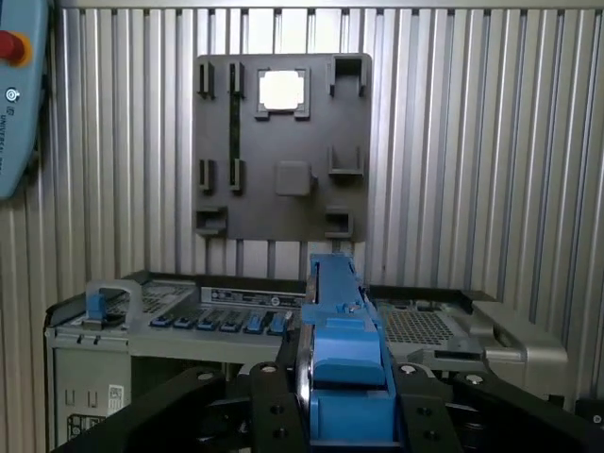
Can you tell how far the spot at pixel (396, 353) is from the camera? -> About 29 cm
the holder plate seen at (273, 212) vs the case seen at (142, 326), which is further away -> The holder plate
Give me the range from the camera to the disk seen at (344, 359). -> About 11 cm
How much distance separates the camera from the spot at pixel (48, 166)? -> About 46 cm
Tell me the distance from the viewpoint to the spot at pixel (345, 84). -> About 43 cm
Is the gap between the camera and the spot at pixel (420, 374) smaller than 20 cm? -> Yes
